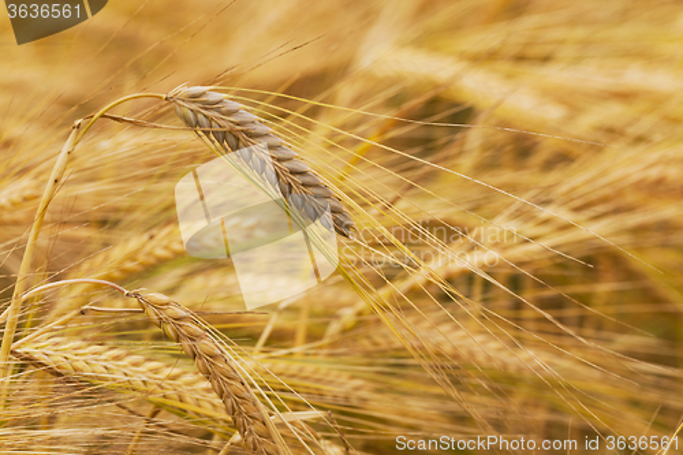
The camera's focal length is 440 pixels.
<question>Can you estimate how wide the wheat spikelet @ x=124, y=372 actually is? In inches, please. Reply in plain English.</question>
<answer>To fit around the wheat spikelet @ x=124, y=372, the fingers should spread 0.5 inches.</answer>
